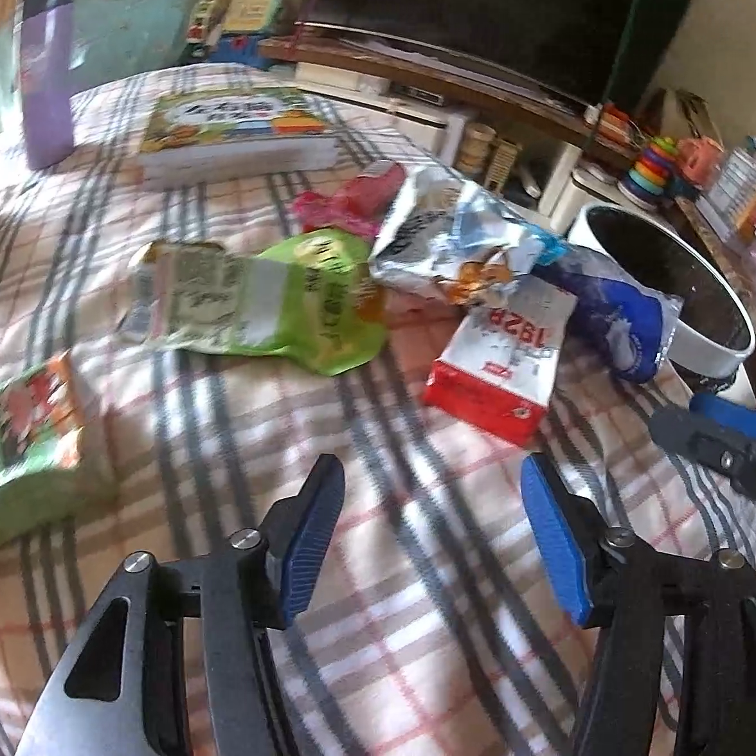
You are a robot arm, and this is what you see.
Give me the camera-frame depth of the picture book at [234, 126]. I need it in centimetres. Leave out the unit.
25.8
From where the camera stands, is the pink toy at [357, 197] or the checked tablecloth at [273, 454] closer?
checked tablecloth
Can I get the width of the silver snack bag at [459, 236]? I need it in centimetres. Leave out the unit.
6.2
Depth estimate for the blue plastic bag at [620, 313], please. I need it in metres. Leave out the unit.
0.200
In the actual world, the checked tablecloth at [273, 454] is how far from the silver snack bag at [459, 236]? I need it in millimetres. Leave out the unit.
112
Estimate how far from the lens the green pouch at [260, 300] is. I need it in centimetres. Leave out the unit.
16.3
